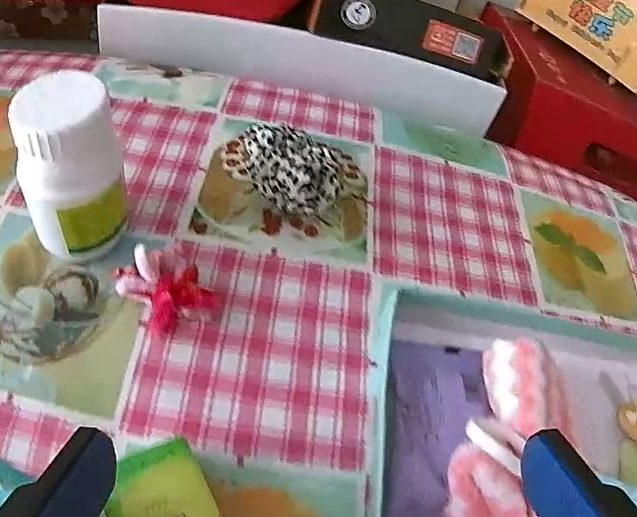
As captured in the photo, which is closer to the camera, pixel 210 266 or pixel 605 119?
pixel 210 266

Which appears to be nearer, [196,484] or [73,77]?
[196,484]

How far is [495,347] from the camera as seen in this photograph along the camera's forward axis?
0.220m

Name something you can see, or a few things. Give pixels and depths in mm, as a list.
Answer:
- white board (294, 64): 428 mm
- purple cloth (426, 424): 225 mm
- leopard-print scrunchie (290, 164): 271 mm
- white pill bottle (71, 164): 203 mm
- pink zigzag cloth (517, 393): 204 mm
- teal-rimmed tray (386, 351): 231 mm

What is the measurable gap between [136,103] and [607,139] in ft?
1.626

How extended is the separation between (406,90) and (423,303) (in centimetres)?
25.5

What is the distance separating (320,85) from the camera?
440 millimetres

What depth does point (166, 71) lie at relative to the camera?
1.249 feet

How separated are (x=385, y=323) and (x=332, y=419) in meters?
0.056

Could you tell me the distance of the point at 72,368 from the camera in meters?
0.223

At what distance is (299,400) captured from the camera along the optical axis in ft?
0.784

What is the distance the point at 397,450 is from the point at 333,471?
0.033 meters

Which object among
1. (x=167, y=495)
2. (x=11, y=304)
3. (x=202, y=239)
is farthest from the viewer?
(x=202, y=239)

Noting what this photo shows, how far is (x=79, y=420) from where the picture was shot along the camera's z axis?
0.207 meters

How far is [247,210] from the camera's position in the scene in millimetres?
309

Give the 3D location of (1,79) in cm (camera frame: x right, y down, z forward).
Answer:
(-27.3, -16.2, 34.1)

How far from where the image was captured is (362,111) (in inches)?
15.58

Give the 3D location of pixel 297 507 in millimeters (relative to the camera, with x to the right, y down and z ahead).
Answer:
(-9, 114, 204)
